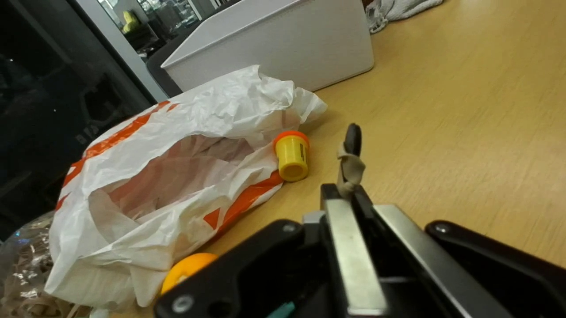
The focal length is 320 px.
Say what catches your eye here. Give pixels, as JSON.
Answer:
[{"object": "tan band", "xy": [352, 168]}]

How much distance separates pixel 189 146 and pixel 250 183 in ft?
0.714

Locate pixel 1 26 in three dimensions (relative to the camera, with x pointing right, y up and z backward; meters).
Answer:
(-2.201, 1.050, -2.526)

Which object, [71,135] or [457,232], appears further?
[71,135]

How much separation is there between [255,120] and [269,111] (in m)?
0.025

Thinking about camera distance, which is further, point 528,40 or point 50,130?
point 50,130

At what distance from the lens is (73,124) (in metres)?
2.860

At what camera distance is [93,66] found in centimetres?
295.9

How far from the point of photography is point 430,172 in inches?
13.50

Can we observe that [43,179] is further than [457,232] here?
Yes

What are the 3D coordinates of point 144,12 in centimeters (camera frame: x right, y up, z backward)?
(-245.6, 262.3, -570.8)

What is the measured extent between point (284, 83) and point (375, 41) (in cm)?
28.4

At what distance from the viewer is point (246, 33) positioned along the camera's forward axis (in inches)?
21.13

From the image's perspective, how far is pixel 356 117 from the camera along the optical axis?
48.5 centimetres

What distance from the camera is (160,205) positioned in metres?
0.542

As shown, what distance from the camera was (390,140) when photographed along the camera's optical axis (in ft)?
1.349

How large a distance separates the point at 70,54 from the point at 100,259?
10.569 feet

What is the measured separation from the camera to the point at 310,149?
0.479 metres
